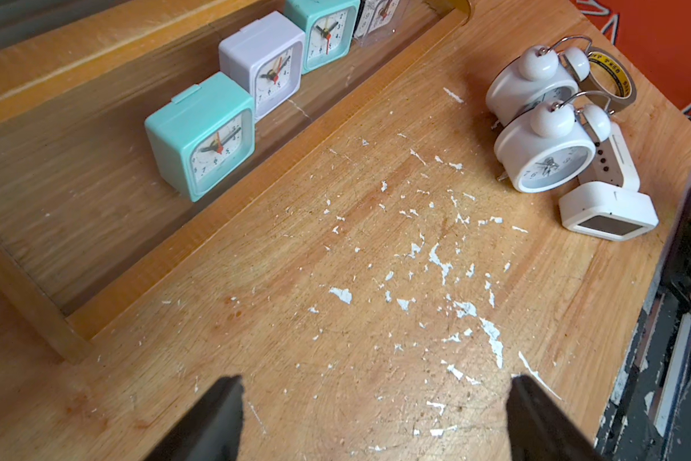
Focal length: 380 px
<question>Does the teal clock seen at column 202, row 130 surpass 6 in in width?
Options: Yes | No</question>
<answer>No</answer>
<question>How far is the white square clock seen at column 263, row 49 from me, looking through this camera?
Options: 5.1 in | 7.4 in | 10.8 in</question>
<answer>10.8 in</answer>
